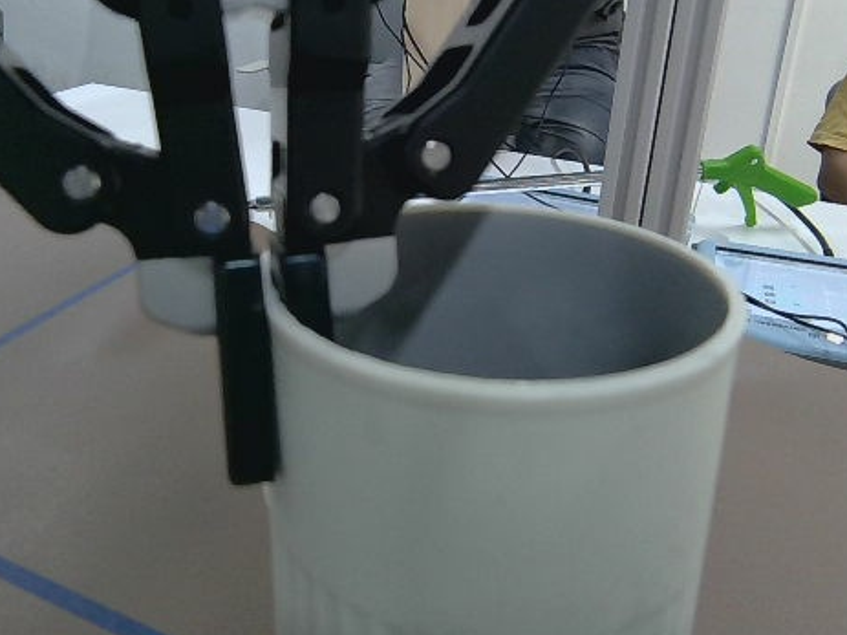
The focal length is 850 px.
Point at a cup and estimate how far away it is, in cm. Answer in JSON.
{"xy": [503, 434], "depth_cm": 11.8}
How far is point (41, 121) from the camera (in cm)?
12.7
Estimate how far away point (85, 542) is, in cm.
42.8
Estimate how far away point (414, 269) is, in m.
0.194
